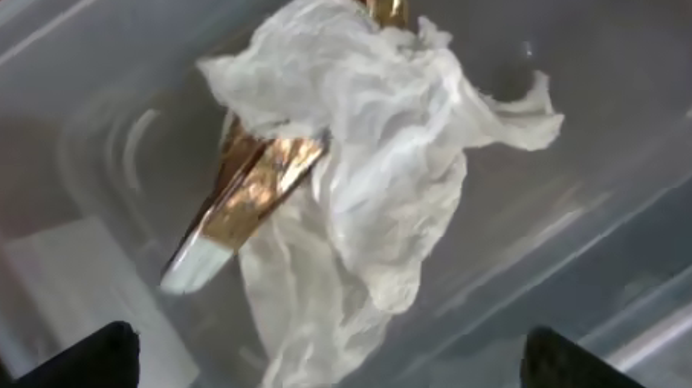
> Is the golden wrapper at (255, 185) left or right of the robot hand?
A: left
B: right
A
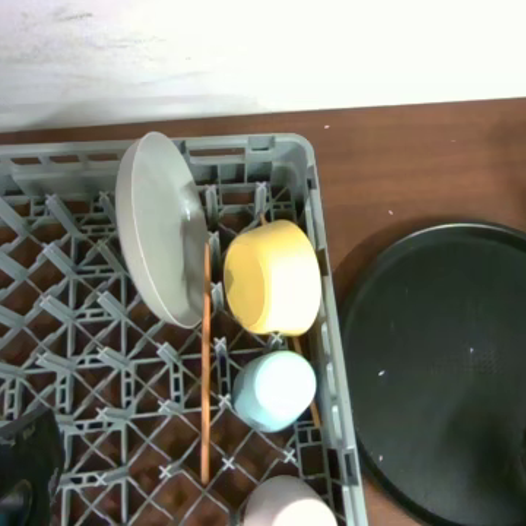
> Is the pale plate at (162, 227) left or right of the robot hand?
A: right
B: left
B
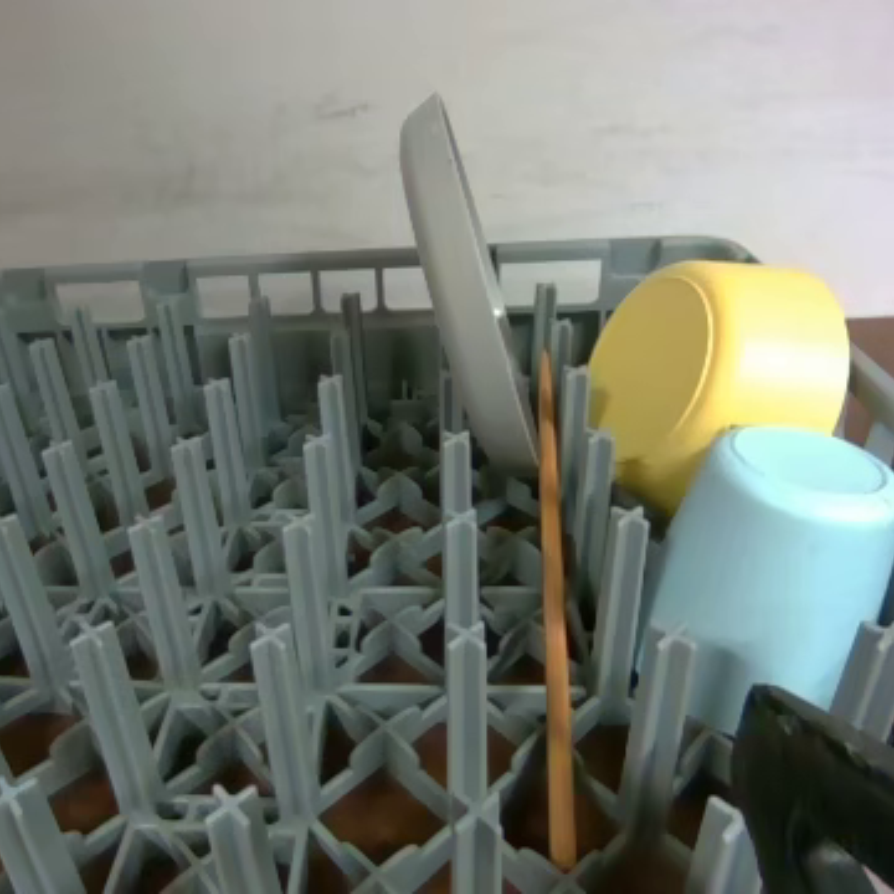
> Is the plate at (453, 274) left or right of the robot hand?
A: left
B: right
B
